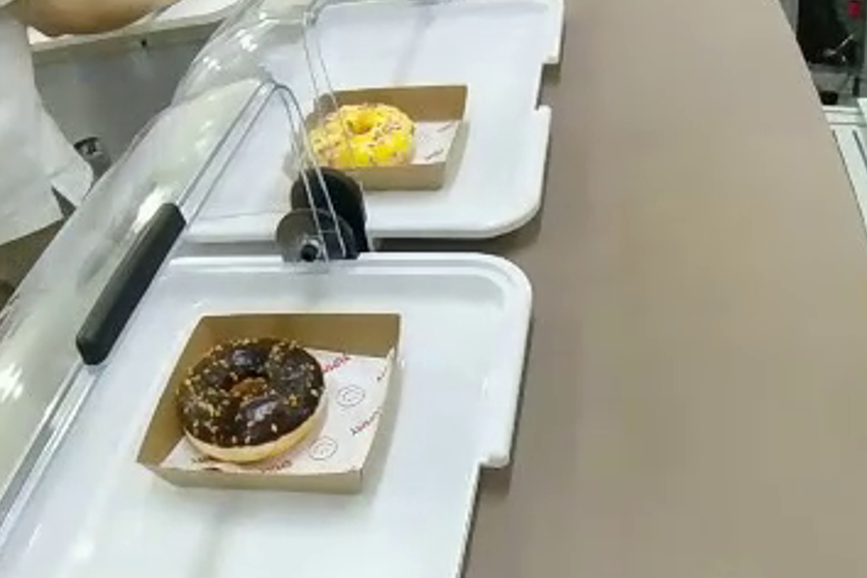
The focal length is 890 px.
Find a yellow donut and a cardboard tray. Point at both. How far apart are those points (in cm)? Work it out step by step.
Yellow donut: pixel (363, 135), depth ≈ 72.6 cm
Cardboard tray: pixel (368, 334), depth ≈ 57.2 cm
Gap across the image ≈ 17.3 cm
Depth gap = 72.6 - 57.2 = 15.4 cm
Total distance = sqrt(gap across the image^2 + depth gap^2) = sqrt(17.3^2 + 15.4^2) = 23.2 cm
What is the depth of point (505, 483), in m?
0.498
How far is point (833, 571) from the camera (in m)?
0.420
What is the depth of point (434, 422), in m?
0.531
